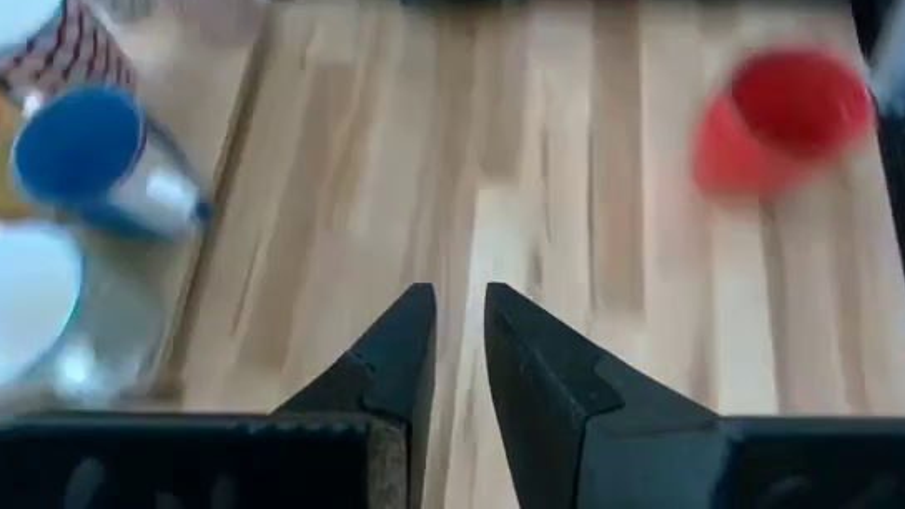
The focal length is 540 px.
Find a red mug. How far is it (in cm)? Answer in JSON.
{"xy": [791, 110], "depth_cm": 37.4}
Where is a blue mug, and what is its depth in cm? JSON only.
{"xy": [100, 165], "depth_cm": 34.3}
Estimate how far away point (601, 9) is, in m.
0.503
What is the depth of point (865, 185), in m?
0.416
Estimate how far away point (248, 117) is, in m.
0.495
